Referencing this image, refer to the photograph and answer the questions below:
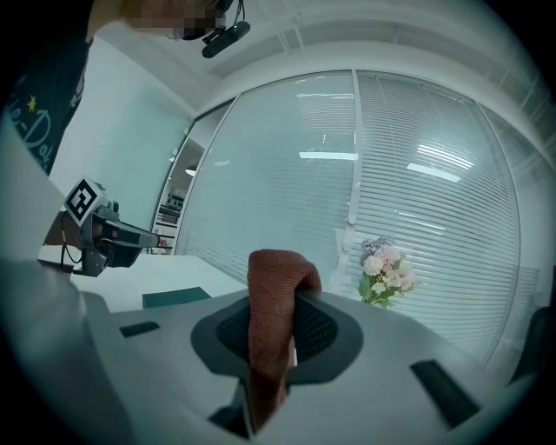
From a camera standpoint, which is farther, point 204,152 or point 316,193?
point 204,152

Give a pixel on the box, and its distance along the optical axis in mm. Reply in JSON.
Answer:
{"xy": [175, 298], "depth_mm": 207}

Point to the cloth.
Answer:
(271, 326)

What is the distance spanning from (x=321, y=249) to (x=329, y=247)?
0.097ft

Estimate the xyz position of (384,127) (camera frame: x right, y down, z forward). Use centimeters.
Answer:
(46.4, -42.4, 41.6)

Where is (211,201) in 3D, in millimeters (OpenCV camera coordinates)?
(-441, -134, 775)

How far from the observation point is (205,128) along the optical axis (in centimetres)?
147.0

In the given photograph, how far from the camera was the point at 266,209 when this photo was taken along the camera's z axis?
0.59 m

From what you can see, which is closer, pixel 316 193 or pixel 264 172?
pixel 316 193

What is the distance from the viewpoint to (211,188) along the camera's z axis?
80.2 cm

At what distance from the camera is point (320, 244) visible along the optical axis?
459 millimetres

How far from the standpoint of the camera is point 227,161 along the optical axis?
791 mm

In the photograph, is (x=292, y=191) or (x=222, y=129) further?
(x=222, y=129)

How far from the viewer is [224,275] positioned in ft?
1.89

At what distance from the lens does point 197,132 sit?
4.956 feet

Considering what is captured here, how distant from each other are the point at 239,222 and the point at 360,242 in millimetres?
536

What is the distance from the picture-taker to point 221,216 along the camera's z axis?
70.8cm

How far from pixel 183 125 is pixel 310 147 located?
1.89 m

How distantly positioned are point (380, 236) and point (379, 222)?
0.05 meters
